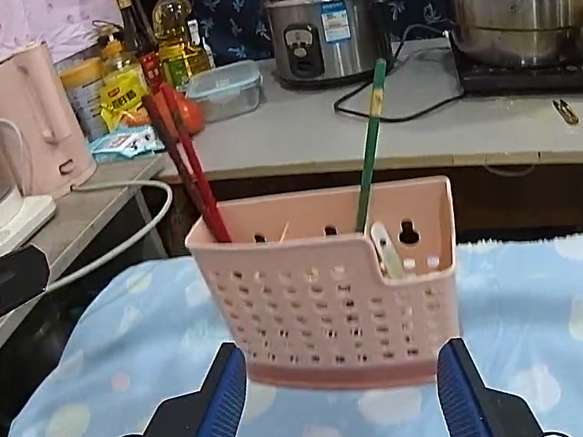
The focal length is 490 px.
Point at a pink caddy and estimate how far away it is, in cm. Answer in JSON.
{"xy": [331, 293], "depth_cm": 33.3}
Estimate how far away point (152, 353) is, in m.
0.452
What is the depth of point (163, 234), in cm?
90.8
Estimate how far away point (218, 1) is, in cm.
117.5
